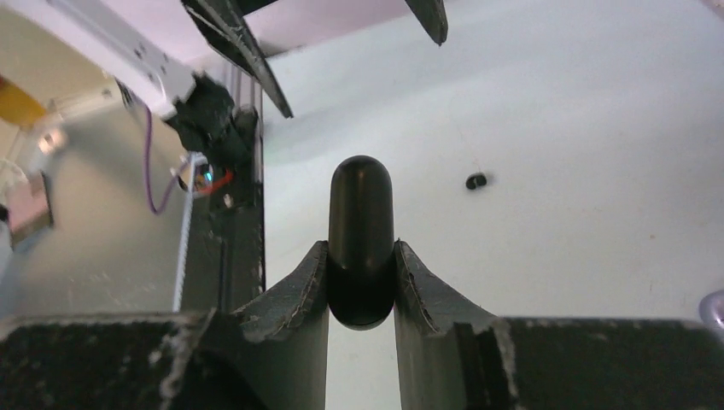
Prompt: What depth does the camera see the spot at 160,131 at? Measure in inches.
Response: About 27 in

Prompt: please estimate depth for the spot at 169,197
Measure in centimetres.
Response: About 60 cm

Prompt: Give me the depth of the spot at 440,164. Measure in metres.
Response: About 0.51 m

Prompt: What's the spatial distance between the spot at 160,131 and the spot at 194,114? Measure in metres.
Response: About 0.27 m

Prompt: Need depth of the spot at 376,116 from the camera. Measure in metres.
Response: About 0.58 m

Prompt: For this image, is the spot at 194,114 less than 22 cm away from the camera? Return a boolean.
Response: False

